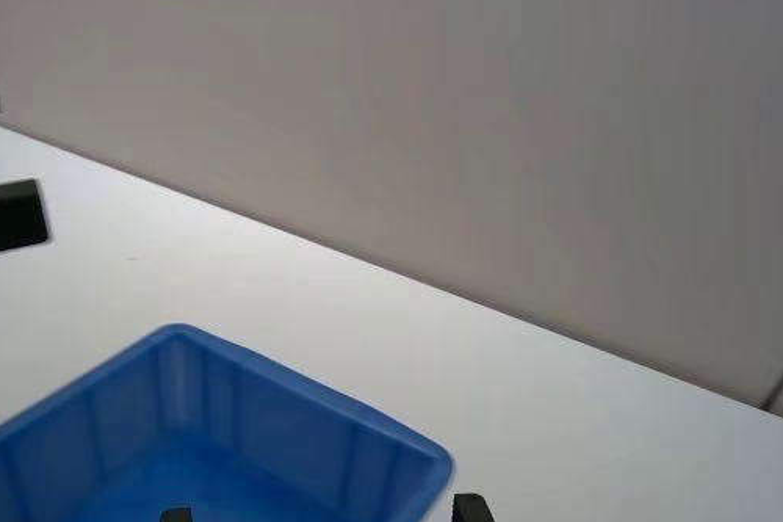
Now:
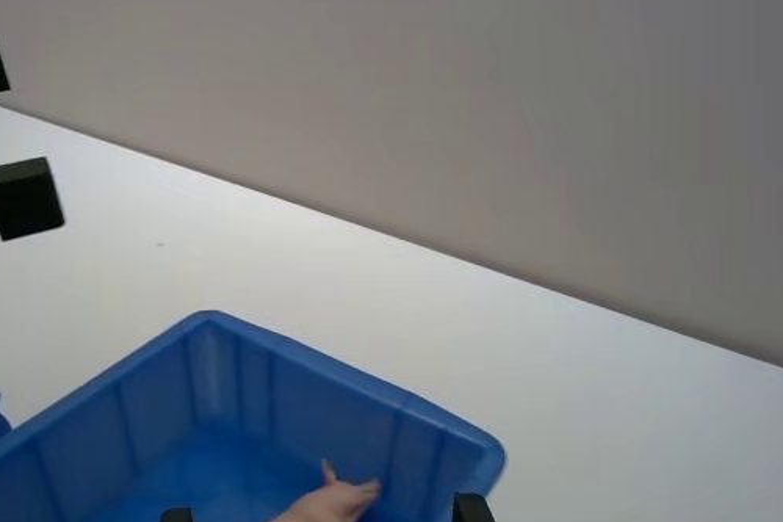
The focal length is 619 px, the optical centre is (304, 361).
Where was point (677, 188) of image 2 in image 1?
[619, 222]
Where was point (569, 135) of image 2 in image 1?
[522, 169]
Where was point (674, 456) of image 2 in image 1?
[612, 470]
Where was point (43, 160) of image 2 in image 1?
[32, 181]
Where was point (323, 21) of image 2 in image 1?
[294, 51]
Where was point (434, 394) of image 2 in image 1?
[392, 408]
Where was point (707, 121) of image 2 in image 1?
[644, 161]
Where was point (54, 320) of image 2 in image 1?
[24, 330]
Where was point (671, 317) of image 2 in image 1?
[614, 341]
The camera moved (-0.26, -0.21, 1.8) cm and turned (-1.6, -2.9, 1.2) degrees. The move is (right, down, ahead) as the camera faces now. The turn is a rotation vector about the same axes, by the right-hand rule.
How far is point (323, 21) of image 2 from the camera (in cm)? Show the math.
In image 1: (294, 51)
Lens distortion: small
Without the rotation = (294, 51) rotated by (1.6, 2.9, -1.2) degrees = (319, 29)
Disparity in y = 29 - 21 = 8 px, too small to triangulate
Depth ≈ 50.4 cm
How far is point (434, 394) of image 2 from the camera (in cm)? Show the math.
In image 1: (392, 408)
Lens distortion: small
Without the rotation = (392, 408) rotated by (1.6, 2.9, -1.2) degrees = (425, 389)
Disparity in x = 425 - 434 = -9 px, too small to triangulate
Depth ≈ 39.6 cm
